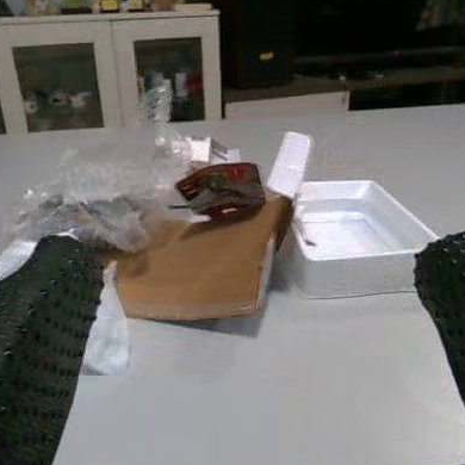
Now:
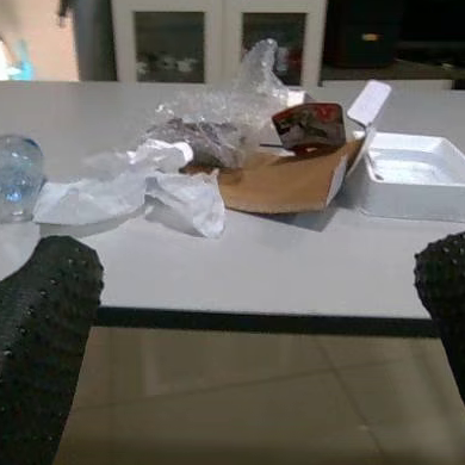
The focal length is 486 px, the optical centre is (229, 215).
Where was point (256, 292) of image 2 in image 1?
[198, 446]
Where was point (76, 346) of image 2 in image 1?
on the gripper
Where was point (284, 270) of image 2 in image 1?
[226, 400]
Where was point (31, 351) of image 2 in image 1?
on the gripper
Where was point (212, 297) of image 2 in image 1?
out of view
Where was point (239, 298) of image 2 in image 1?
[176, 462]
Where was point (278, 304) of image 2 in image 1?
[227, 462]
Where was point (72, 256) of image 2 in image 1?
on the gripper
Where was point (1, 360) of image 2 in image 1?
on the gripper
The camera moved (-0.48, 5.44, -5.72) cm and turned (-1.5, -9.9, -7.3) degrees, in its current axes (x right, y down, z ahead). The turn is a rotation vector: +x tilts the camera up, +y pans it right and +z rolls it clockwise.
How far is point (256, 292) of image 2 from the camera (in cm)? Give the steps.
Same point in image 1: (198, 446)
Lens distortion: small
Corrected for the turn = (198, 446) rotated by (1.5, 9.9, 7.3) degrees = (254, 430)
Shift in y = 430 - 292 = 138 px
Pixels from centre = 430 - 215 = 215 px
Depth = (focal length * move down - pixels from centre * move ahead) / shift = (486 * 5.44 - 215 * (-5.72)) / 138 = (2643.84 - (-1229.8)) / 138 = 3873.64 / 138 = 28.1 cm
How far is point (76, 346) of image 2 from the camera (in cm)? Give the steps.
Same point in image 1: it moves with the camera, so can't triangulate
Depth: about 8.6 cm
